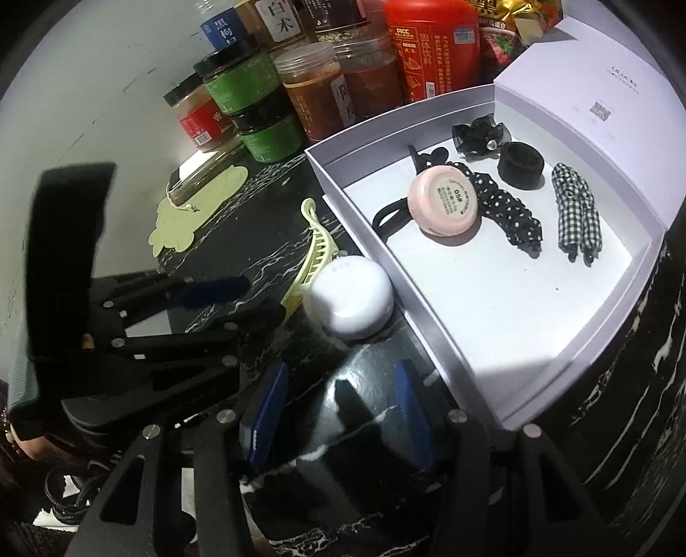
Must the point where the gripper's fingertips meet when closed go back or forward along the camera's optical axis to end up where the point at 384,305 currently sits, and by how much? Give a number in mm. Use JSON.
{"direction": "forward", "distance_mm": 22}

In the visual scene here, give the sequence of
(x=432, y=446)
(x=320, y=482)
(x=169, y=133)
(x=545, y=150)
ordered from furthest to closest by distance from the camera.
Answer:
1. (x=169, y=133)
2. (x=545, y=150)
3. (x=320, y=482)
4. (x=432, y=446)

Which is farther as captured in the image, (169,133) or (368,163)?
(169,133)

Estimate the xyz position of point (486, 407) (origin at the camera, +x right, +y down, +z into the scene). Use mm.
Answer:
(66, 52, 99)

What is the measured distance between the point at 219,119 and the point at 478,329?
360 mm

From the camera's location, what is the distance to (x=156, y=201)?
13.03 inches

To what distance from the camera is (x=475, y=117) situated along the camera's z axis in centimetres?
21.0

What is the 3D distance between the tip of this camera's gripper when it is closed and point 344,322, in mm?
29

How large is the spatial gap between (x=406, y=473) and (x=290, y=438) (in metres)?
0.08

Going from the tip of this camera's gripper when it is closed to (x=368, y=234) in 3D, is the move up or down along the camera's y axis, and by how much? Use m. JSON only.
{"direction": "up", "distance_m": 0.071}

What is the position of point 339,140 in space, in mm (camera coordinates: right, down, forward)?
(-2, -124, 188)

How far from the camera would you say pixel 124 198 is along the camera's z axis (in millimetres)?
287

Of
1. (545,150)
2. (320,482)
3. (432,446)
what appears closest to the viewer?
(432,446)

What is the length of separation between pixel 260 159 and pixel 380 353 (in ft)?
0.86

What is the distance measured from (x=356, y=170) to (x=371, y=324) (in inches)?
5.73

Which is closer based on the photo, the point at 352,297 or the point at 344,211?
the point at 352,297

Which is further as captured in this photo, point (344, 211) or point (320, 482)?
point (344, 211)

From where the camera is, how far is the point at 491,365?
0.473 feet

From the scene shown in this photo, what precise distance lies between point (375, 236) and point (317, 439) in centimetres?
13.3

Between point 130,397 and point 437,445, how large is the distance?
0.10m

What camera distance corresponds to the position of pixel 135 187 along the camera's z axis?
0.947ft

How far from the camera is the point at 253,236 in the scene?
24.2 centimetres

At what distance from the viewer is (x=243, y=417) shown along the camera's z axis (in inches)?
2.93

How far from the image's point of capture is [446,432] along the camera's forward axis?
65 mm

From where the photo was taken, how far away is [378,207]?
0.695 feet

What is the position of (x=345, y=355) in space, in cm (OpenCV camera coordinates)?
(0.3, 4.1, 17.4)

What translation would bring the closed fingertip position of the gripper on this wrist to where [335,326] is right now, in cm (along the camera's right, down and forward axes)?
(-0.5, -1.7, 2.4)
